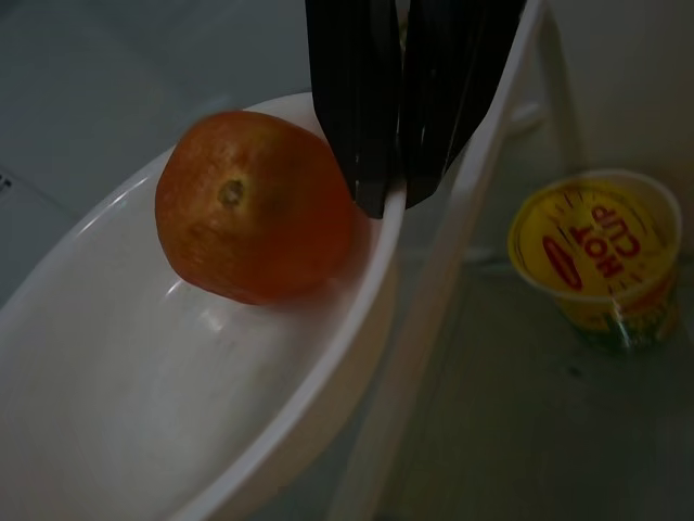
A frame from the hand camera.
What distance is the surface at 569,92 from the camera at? Estimated at 9.4 in.
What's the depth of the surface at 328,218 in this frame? Its depth is about 5.0 in.
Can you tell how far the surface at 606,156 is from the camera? That's 10.3 in.
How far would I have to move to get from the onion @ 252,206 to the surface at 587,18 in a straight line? My estimate is 7.6 in.
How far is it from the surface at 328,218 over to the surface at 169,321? Somewhere around 3.9 in.
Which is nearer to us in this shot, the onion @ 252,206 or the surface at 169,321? The onion @ 252,206 is closer to the camera.
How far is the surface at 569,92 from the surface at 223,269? About 8.6 in apart.
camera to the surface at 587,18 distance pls Somewhere near 8.0 in.
